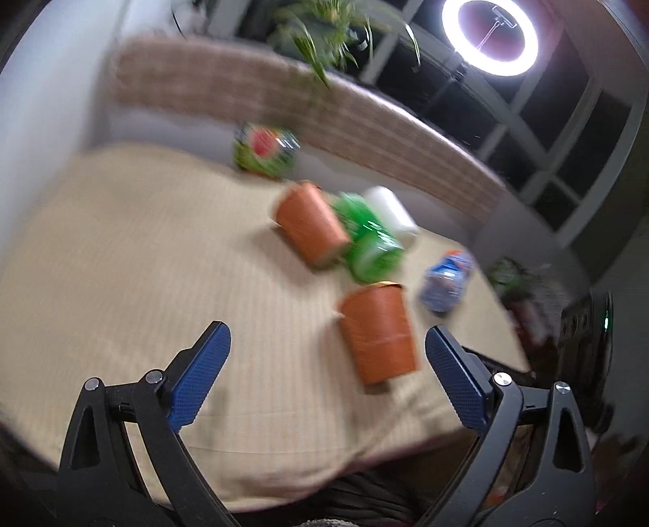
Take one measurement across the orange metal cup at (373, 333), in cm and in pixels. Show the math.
Actual size ≈ 6.0 cm
Endpoints: (346, 340), (410, 325)
Size in pixels = √((410 − 346)² + (340 − 325)²) = 66 px
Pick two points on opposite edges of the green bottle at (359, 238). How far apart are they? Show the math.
Actual size ≈ 12.2 cm
Endpoints: (332, 205), (388, 274)
Size in pixels = √((388 − 332)² + (274 − 205)²) = 89 px
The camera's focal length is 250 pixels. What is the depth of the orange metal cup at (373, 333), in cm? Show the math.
Distance = focal length × actual size ÷ size in pixels = 250 × 6.0 ÷ 66 = 22.7 cm
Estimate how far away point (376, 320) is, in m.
0.210
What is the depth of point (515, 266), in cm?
79.9
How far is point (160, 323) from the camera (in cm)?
17.3
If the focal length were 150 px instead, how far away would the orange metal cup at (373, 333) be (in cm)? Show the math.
Distance = focal length × actual size ÷ size in pixels = 150 × 6.0 ÷ 66 = 13.6 cm
